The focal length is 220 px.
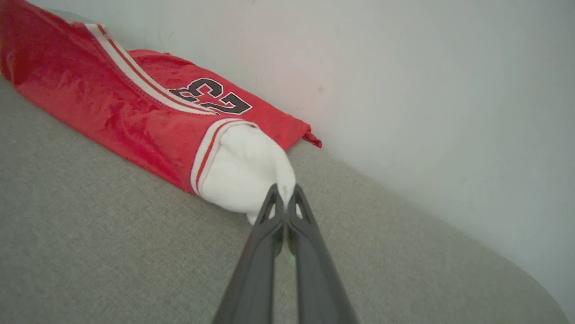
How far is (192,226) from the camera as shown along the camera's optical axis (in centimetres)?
19.9

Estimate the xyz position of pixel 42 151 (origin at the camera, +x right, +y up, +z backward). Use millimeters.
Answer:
(-231, 9, -201)

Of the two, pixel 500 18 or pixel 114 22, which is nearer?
pixel 500 18

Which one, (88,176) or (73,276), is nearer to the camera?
(73,276)

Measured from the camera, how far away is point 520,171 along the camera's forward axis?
310 millimetres

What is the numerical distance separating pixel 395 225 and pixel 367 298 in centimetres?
11.8

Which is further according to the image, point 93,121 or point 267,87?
point 267,87

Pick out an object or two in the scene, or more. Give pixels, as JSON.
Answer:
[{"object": "garment", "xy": [112, 103]}]

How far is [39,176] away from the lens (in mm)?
185

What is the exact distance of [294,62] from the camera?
0.366 metres

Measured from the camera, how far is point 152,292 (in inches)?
6.19

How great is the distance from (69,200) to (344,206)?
27.7 centimetres

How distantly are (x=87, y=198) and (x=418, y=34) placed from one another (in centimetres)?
39.8

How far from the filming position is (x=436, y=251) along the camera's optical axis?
0.932ft

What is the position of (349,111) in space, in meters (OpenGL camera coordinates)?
(0.106, 0.082, -0.373)

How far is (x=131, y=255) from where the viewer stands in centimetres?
16.7

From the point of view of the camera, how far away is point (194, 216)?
0.676 ft

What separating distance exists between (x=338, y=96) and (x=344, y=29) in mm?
98
